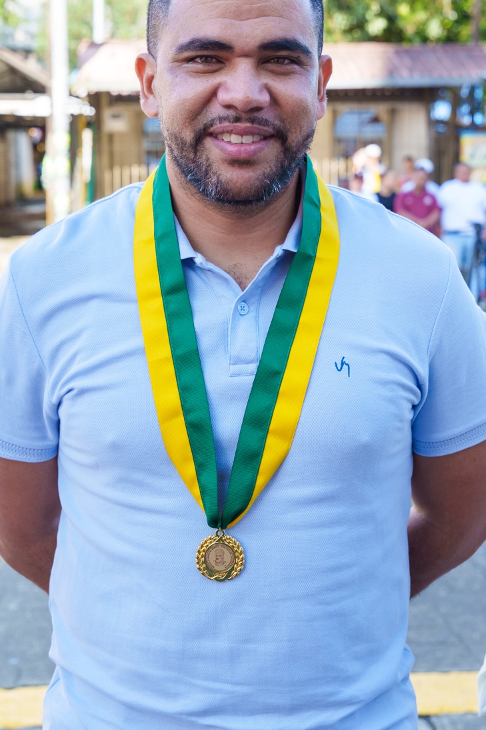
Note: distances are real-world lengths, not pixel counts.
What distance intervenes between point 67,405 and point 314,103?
0.71 m

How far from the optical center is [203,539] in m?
1.61

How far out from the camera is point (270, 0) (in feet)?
5.48

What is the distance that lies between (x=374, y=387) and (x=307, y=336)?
148 millimetres

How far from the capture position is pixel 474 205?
461 inches

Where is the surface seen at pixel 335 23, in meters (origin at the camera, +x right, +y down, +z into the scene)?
(2.95, -10.85, 29.90)

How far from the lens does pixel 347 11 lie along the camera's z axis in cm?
2975

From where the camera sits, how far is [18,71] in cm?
1801

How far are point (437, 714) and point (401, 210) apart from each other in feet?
30.3

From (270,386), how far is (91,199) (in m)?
18.8

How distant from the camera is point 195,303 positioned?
174 centimetres

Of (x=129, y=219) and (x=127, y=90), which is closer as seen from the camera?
(x=129, y=219)

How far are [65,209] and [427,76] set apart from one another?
7.78 metres

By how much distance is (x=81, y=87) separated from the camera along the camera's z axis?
16.5 meters

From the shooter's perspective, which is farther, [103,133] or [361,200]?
[103,133]

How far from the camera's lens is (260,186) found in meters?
1.70

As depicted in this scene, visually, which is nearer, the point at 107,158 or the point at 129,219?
the point at 129,219

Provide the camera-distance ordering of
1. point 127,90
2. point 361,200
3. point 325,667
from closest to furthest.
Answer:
1. point 325,667
2. point 361,200
3. point 127,90

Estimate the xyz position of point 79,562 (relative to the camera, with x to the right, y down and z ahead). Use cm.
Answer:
(-29, 35, 173)

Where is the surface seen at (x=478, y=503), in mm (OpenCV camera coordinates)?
(492, 288, 2007)

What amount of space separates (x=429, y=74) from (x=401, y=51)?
3.83 feet

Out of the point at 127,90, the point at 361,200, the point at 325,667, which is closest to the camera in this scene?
the point at 325,667

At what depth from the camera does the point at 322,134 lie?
17759mm
